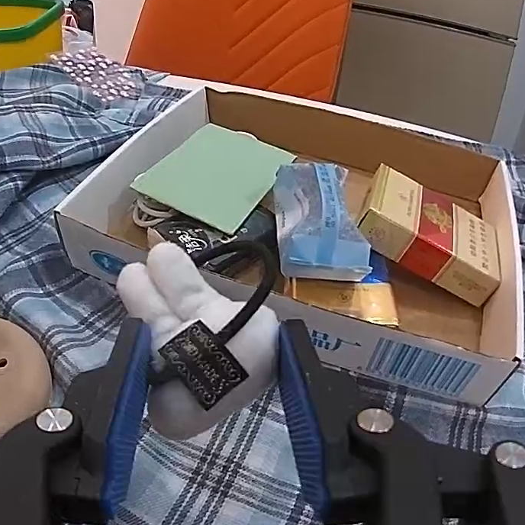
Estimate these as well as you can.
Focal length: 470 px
To reach the dark tag at <207, 368>, the cardboard box at <410, 223> would have to move horizontally in the image, toward the left.
The answer for where the cardboard box at <410, 223> is vertically in the image relative to the dark tag at <207, 368> is up.
toward the dark tag at <207, 368>, the camera-relative depth direction for the cardboard box at <410, 223>: closer
